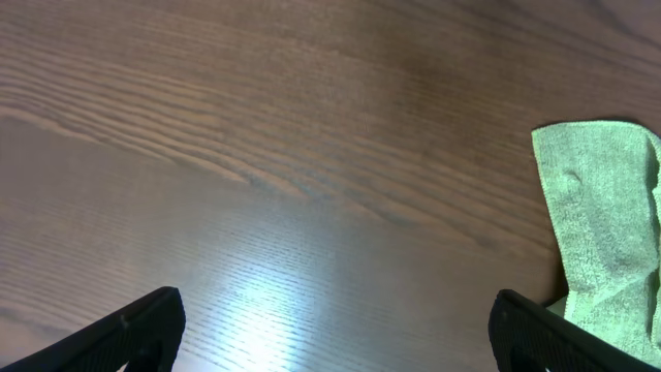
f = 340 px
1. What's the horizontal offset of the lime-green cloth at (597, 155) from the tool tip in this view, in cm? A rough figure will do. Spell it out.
Right: twenty-four centimetres.
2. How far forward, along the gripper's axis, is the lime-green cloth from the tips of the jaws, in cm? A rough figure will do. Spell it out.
Twenty-one centimetres.
